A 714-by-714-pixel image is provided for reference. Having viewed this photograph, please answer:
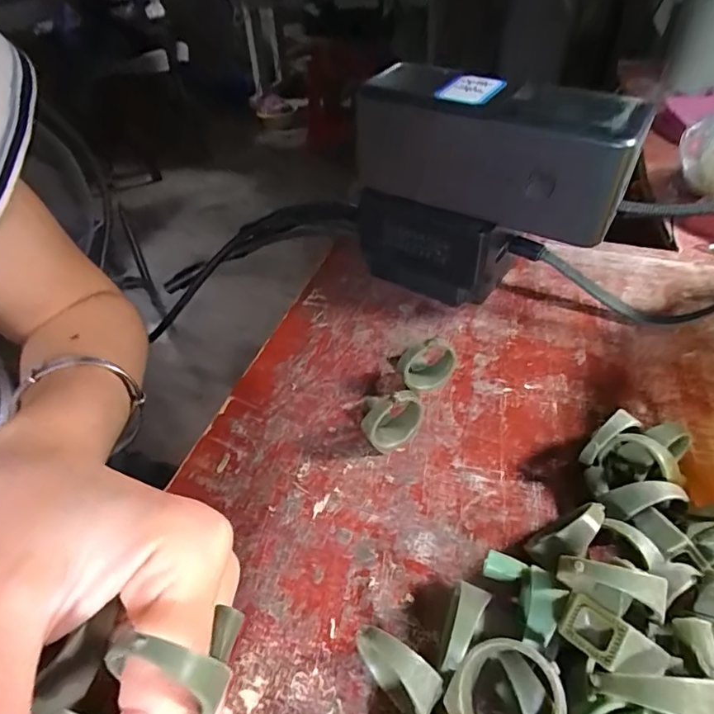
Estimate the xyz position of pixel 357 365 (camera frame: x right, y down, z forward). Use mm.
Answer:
(1, 4, 240)

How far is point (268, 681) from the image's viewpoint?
0.15 m

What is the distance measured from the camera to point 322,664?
0.15m

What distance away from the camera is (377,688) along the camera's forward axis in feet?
0.47

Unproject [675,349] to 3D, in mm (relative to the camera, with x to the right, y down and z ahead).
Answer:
(157, -4, 239)

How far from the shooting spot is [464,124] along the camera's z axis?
207 millimetres

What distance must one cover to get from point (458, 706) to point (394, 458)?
92mm

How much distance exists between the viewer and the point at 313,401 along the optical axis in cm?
22.4

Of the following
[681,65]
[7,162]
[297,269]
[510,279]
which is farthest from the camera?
[297,269]

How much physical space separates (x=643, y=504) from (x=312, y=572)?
11.3 cm

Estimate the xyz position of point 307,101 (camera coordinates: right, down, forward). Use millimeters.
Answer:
(-260, -1347, 2596)

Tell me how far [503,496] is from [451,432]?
0.04 meters

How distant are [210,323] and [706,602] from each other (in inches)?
56.85

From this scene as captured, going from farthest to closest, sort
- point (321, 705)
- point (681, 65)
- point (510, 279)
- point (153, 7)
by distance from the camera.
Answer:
point (153, 7), point (681, 65), point (510, 279), point (321, 705)

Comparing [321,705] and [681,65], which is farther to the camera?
[681,65]

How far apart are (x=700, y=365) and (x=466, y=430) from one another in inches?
4.78

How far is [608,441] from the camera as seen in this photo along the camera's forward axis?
17.9cm

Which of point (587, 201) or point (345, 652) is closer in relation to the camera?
point (345, 652)

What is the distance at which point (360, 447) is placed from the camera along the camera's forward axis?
8.09 inches

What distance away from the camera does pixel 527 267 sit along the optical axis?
0.944 ft

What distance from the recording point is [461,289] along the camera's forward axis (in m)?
0.26

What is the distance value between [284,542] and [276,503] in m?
0.02

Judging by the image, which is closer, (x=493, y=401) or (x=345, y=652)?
(x=345, y=652)
